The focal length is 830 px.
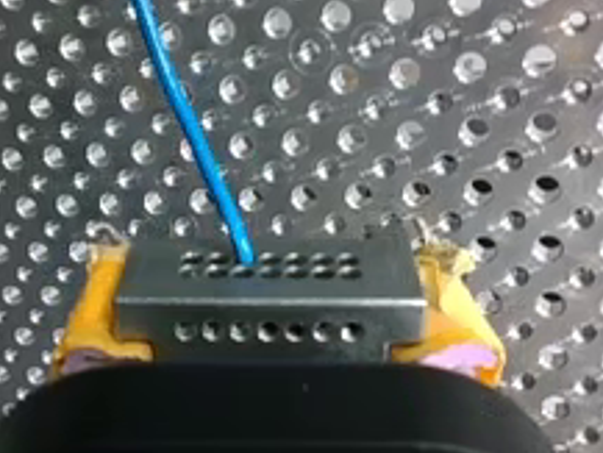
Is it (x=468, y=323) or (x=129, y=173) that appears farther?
(x=129, y=173)

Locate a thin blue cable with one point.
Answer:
(168, 65)

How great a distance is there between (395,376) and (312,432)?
12 millimetres

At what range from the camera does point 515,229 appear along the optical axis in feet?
0.896

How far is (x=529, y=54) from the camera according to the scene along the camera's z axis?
24.9cm

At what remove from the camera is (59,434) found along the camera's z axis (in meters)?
0.079

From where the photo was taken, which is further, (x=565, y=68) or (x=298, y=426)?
(x=565, y=68)

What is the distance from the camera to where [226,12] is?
0.273m

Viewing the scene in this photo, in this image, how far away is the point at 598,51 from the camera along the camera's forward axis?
0.798 feet

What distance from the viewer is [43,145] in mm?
319

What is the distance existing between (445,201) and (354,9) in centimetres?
6.9

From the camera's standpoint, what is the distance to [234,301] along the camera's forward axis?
0.112m

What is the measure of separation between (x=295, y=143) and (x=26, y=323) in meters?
0.157

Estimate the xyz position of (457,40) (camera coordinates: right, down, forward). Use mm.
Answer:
(47, -56, 254)

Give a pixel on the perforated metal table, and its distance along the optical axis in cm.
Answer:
(584, 93), 25.1 cm

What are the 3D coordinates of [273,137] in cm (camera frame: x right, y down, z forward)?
(-1.0, -3.1, 28.6)

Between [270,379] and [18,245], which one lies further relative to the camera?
[18,245]

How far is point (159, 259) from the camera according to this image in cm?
12.2

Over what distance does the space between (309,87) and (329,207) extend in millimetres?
43
